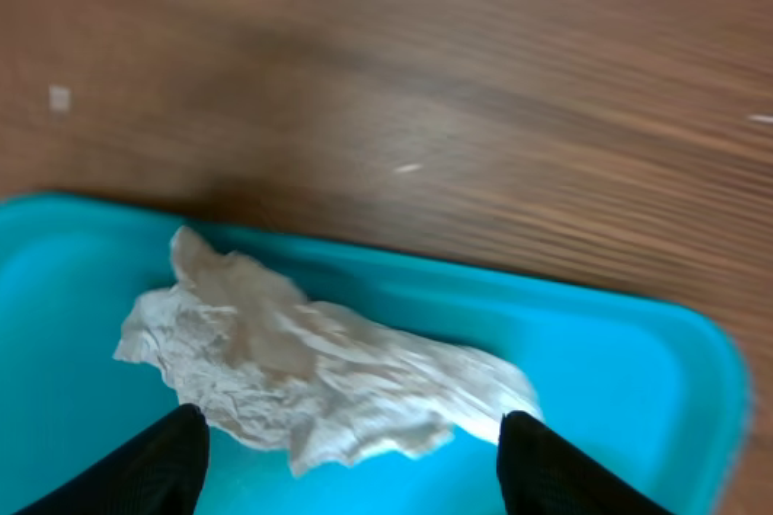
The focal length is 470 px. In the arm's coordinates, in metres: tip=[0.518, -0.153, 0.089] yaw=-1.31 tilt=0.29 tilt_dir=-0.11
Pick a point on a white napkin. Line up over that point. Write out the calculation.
White napkin: pixel (319, 384)
Spot straight below the gripper: (330, 325)
Gap right in the image ≈ -0.004 m
Gap up in the image ≈ -0.019 m
Image right, in the arm's axes = (cos(yaw), sin(yaw)) = (cos(-1.31), sin(-1.31)) = (0.258, -0.966)
Image up, in the arm's axes = (-sin(yaw), cos(yaw)) = (0.966, 0.258)
Move = gap right × image right + gap up × image up = -0.004 × (0.258, -0.966) + (-0.019) × (0.966, 0.258) = (-0.019, -0.001) m
Goal = tip + move = (0.518, -0.153) + (-0.019, -0.001) = (0.499, -0.154) m
Length of the move = √((-0.019)² + (-0.001)²) = 0.019 m
Already lined up (within 0.02 m)? 0.019 < 0.02, so yes
